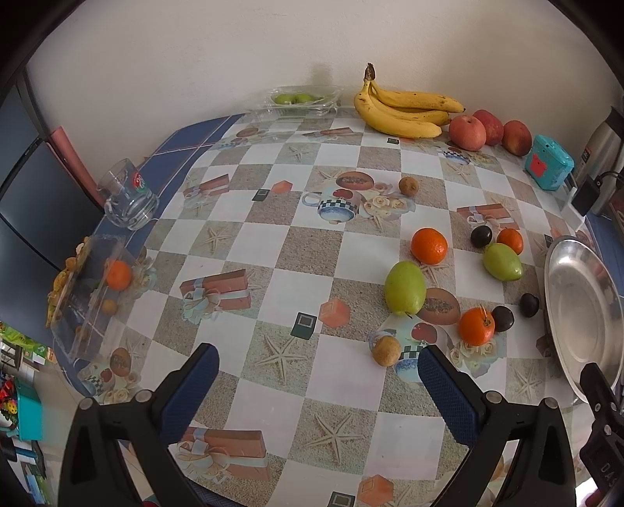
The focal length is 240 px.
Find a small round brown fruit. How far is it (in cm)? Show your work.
Location: (386, 351)
Opposite edges: (376, 362), (398, 340)
Span in pixels = sqrt((398 - 376)^2 + (362 - 340)^2) = 31 px
Actual span: about 2.6 cm
Distance from the camera = focal length * actual span / span in pixels = 240 * 2.6 / 31 = 20.1 cm
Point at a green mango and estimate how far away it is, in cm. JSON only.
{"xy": [501, 261], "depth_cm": 19.7}
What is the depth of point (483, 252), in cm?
23.8
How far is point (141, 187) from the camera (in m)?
0.314
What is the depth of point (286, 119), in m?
0.447
